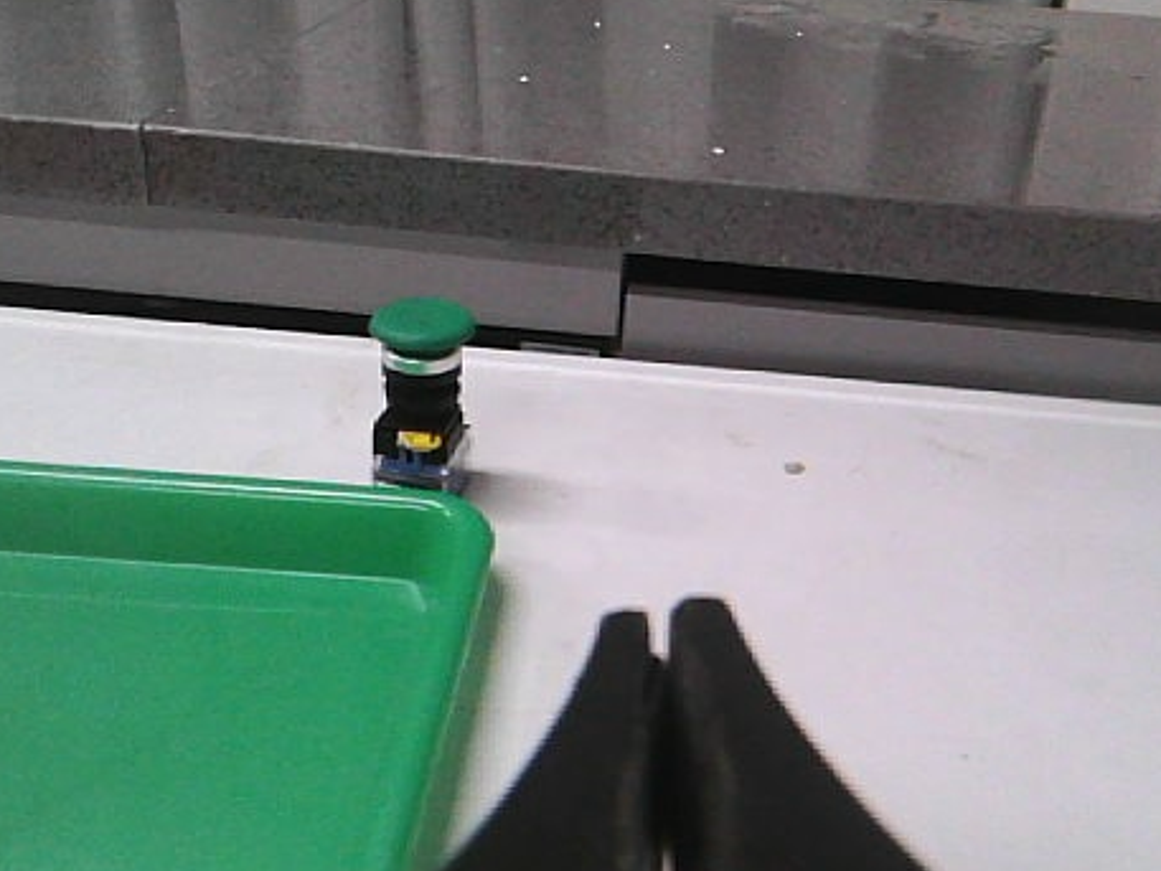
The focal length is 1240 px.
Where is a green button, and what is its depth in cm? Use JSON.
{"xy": [428, 326], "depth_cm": 46.5}
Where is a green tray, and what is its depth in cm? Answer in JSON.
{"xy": [151, 699], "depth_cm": 38.5}
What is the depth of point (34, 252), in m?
0.622
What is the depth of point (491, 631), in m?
0.426
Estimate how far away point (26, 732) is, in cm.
36.9
